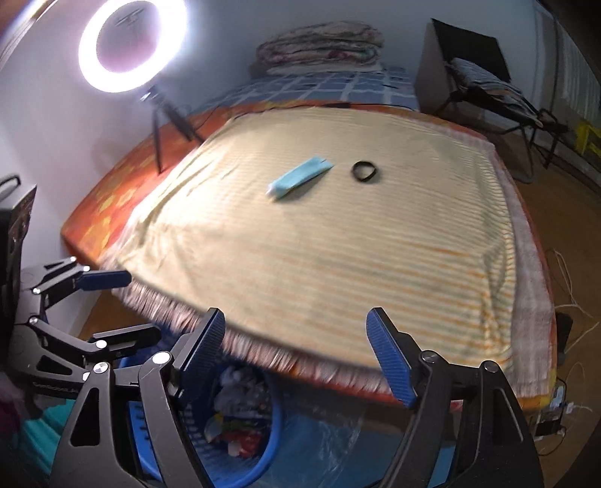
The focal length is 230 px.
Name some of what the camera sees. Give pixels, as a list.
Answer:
- folding chair (471, 50)
- tripod (132, 45)

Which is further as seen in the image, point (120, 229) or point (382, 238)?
point (120, 229)

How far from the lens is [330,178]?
0.983 ft

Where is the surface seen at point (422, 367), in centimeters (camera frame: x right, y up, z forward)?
(4.6, -4.3, 6.7)

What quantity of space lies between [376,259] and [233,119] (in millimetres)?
510

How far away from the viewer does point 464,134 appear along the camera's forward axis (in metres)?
0.355

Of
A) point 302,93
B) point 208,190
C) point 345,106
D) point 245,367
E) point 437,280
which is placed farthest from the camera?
point 302,93

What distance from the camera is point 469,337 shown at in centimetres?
15.6

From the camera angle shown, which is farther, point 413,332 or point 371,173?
point 371,173

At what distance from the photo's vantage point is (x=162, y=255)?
26.6 cm

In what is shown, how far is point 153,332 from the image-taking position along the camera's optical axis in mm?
131

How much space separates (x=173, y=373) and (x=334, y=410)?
0.414 metres

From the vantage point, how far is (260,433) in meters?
0.310

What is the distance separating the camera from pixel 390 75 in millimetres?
900

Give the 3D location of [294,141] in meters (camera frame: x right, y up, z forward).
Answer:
(-0.003, 0.190, 0.377)

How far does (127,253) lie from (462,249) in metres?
0.439

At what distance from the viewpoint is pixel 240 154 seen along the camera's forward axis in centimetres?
38.2

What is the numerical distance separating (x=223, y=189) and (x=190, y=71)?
39.27 inches
